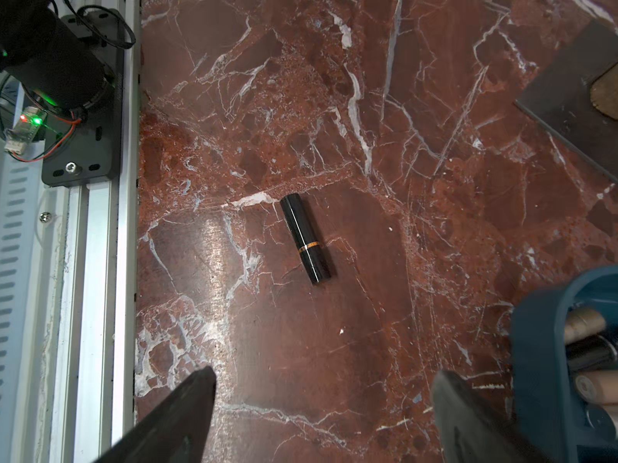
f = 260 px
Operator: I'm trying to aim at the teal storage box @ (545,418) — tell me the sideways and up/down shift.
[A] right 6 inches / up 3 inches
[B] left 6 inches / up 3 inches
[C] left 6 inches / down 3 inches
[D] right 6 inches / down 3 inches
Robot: D
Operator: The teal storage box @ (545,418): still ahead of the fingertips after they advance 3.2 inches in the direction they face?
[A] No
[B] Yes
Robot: A
